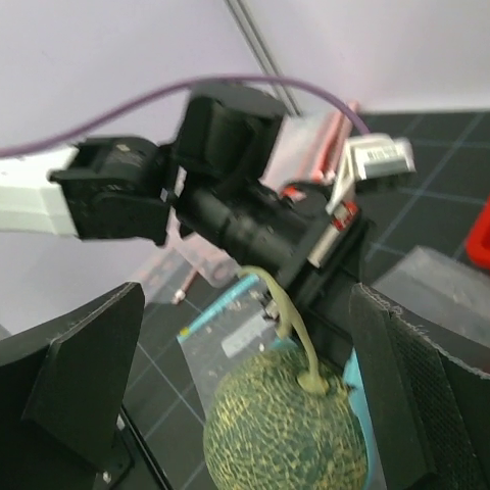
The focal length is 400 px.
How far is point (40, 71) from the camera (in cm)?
68.7
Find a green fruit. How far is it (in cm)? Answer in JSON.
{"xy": [276, 436], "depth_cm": 24.1}
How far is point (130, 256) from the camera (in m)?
0.859
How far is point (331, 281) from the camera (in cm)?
28.3
